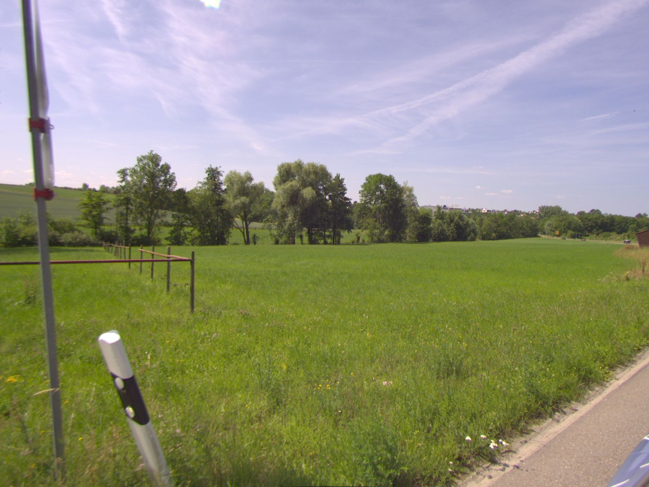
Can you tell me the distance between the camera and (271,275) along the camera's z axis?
15.8 meters

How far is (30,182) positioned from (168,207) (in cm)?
8042

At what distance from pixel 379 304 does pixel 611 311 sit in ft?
14.4

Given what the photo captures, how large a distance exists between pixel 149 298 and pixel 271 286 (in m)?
4.26

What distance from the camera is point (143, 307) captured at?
8589mm

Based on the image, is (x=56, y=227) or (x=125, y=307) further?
(x=56, y=227)

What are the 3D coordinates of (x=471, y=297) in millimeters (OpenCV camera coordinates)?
(4044, 1413, 10947)

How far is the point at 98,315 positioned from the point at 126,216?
7246cm

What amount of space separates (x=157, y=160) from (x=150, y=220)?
10.4 m

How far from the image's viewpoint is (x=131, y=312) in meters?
7.85

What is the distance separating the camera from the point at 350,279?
50.8ft

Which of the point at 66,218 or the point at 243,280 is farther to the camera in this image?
the point at 66,218

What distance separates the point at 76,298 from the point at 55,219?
7103 cm

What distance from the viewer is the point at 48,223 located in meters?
67.3

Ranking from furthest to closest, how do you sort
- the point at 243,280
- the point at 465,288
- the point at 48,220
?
the point at 48,220 > the point at 243,280 > the point at 465,288

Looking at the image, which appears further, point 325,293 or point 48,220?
point 48,220

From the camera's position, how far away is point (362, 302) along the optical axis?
9.20 metres

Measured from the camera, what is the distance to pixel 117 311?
7915 mm

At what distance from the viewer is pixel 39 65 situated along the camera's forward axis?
6.57 ft

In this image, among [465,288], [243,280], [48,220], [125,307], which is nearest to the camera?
[125,307]

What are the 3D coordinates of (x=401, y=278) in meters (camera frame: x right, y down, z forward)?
(3.15, 1.38, 16.33)

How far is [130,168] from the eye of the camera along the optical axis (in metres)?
72.2

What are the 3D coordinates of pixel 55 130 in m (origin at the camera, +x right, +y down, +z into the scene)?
(-1.59, -0.64, 2.42)
